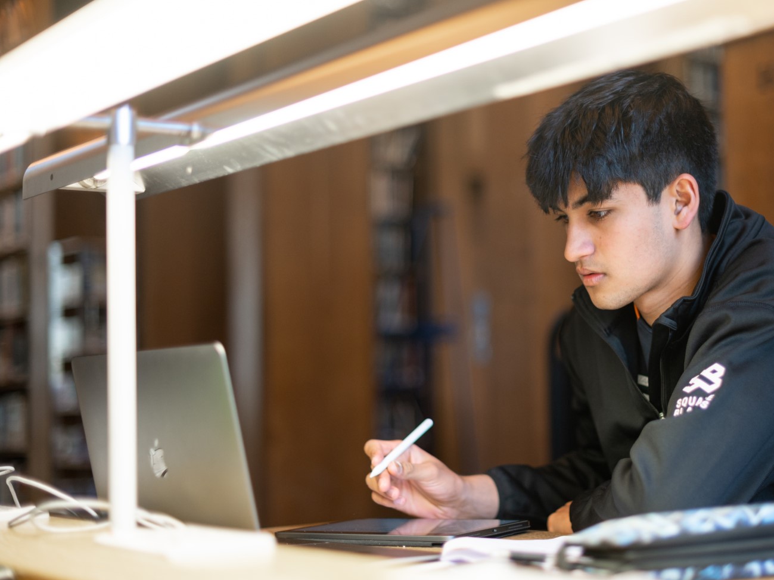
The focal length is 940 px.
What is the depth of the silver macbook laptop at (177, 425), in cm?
117.9
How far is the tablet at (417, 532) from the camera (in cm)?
132.3
